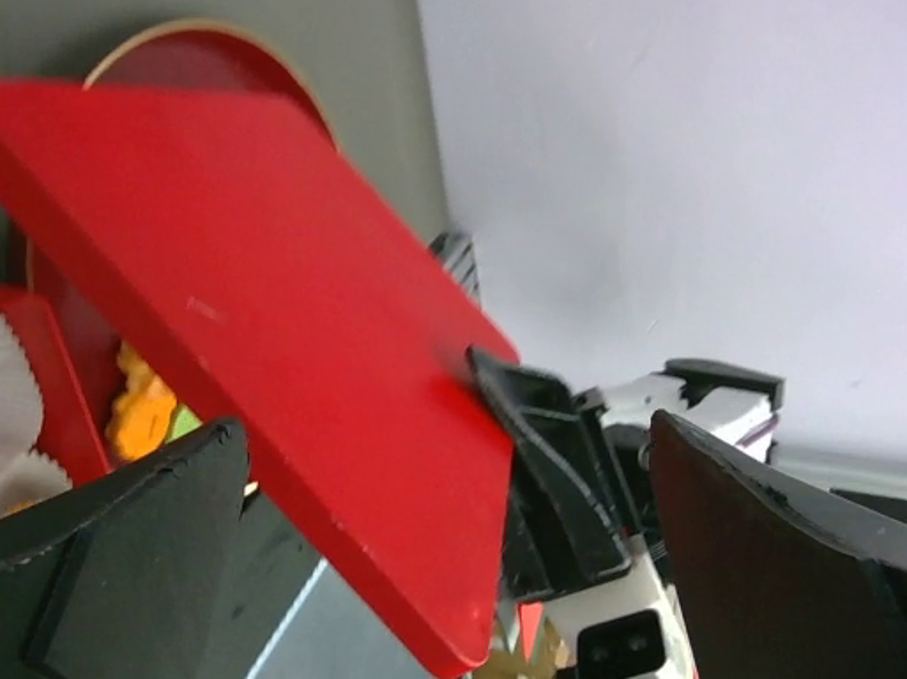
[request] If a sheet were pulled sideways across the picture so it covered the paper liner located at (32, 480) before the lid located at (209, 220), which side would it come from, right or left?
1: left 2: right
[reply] 1
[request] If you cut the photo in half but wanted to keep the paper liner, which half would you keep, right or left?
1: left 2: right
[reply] 1
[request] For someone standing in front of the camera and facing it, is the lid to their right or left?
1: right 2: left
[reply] 1
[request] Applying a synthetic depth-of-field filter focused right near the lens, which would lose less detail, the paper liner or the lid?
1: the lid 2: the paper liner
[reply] 1
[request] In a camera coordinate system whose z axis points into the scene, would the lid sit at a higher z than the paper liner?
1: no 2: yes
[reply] 1
